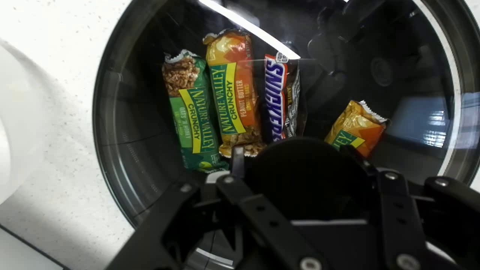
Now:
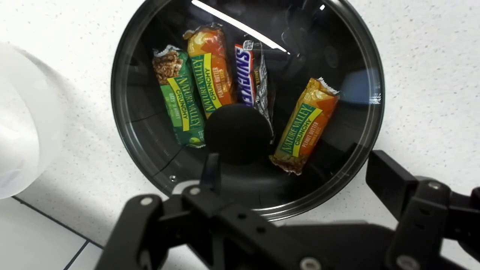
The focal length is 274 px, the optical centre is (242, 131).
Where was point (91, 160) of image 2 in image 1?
[77, 177]
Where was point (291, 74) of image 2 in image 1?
[327, 94]
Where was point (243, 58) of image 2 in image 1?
[274, 72]
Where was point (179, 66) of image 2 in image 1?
[195, 75]
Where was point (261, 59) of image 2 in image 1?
[297, 74]
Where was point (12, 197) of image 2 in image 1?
out of view
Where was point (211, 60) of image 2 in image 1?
[235, 72]
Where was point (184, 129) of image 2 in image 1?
[194, 151]
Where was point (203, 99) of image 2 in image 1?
[220, 118]
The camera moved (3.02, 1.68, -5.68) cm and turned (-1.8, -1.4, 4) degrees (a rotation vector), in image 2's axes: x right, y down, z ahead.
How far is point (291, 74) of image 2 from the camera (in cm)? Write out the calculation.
Match in image 1: (327, 94)
Lens distortion: small
Corrected for the turn = (327, 94) rotated by (1.8, 1.4, -4) degrees = (332, 79)
Disparity in x = 332 - 291 = 41 px
Pixels from centre = 332 - 242 = 90 px
Depth = (focal length * move right - pixels from centre * move ahead) / disparity = (274 * 3.02 - 90 * (-5.68)) / 41 = (827.48 - (-511.2)) / 41 = 1338.68 / 41 = 32.7 cm
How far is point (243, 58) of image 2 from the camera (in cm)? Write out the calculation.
Match in image 1: (274, 72)
Lens distortion: small
Corrected for the turn = (274, 72) rotated by (1.8, 1.4, -4) degrees = (277, 60)
Disparity in x = 277 - 243 = 34 px
Pixels from centre = 277 - 242 = 35 px
Depth = (focal length * move right - pixels from centre * move ahead) / disparity = (274 * 3.02 - 35 * (-5.68)) / 34 = (827.48 - (-198.8)) / 34 = 1026.28 / 34 = 30.2 cm
